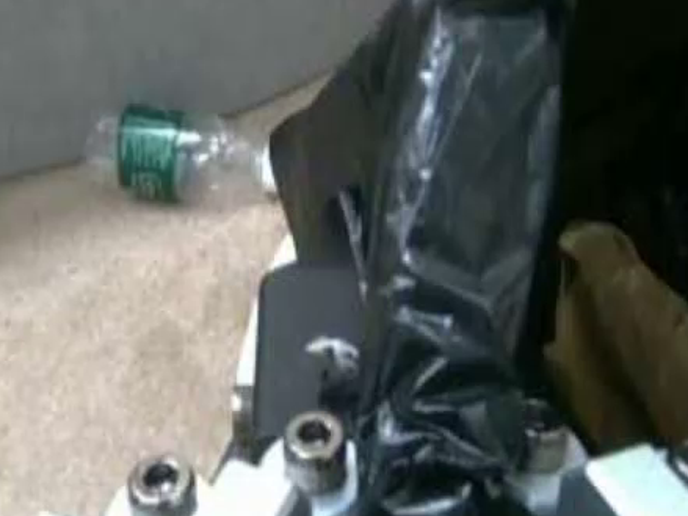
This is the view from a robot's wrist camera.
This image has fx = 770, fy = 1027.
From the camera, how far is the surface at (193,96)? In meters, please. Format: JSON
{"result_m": 0.713}

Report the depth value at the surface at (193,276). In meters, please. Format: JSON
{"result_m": 0.564}

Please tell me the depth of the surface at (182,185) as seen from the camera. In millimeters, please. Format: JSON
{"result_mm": 625}

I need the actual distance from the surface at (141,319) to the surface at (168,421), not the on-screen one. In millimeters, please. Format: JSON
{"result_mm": 76}

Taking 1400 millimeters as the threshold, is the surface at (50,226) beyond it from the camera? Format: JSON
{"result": false}

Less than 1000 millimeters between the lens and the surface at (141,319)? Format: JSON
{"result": true}

